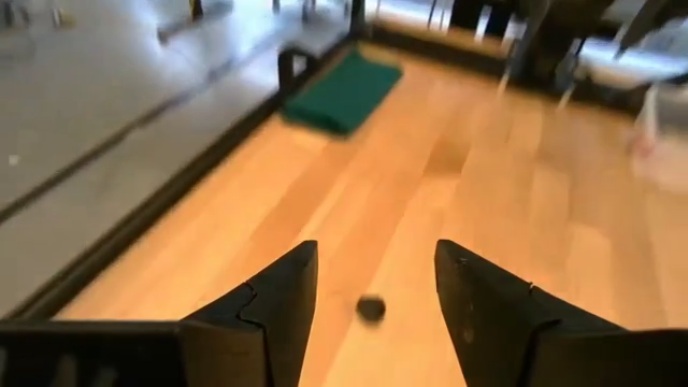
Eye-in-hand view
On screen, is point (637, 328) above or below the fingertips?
In the photo, point (637, 328) is below the fingertips.
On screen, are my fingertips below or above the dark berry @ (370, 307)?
The fingertips appear above the dark berry @ (370, 307) in the image.
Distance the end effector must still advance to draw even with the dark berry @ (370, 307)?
That'd be 17.9cm.
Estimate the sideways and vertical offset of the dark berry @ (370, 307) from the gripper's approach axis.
It's 1.1cm to the right and 15.7cm down in the gripper's frame.
